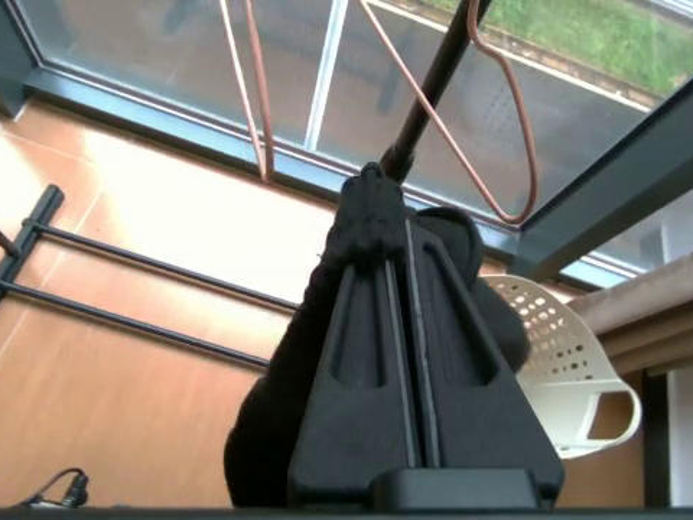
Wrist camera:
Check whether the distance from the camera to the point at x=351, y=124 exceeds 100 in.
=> No
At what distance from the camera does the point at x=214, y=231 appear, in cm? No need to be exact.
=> Approx. 131 cm
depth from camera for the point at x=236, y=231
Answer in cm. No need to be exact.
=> Approx. 133 cm
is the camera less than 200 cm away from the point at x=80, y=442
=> Yes
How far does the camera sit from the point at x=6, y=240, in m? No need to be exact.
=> Approx. 1.10 m
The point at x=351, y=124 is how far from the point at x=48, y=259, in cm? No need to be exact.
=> Approx. 85 cm
